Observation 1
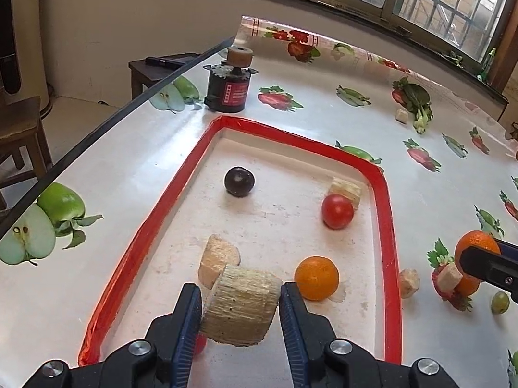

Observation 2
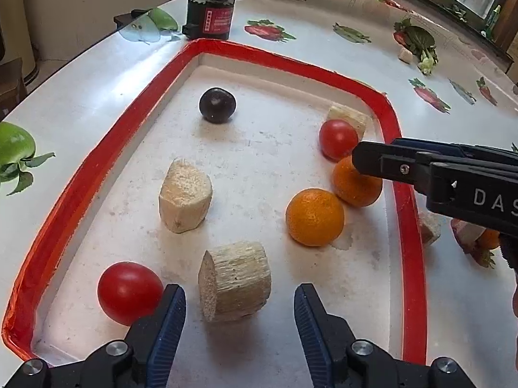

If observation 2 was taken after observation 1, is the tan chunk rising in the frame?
yes

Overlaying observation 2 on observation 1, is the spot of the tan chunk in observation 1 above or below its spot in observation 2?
below

